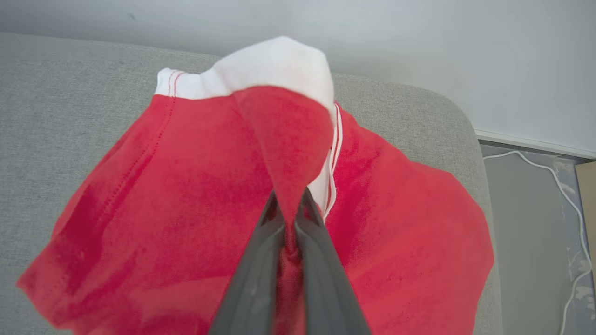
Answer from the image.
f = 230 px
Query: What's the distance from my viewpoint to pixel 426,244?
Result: Looks like 22.6 cm.
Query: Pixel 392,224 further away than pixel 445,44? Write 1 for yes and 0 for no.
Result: 0
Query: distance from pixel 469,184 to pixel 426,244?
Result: Best guess: 11.5 cm.
